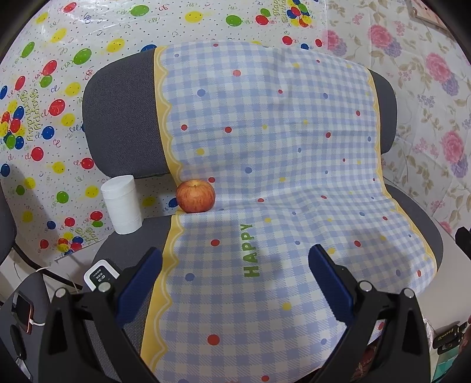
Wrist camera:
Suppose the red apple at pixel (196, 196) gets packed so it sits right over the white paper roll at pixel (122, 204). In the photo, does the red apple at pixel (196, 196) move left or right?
left
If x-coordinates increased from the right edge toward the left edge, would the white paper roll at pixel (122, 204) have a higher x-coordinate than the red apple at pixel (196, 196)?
yes
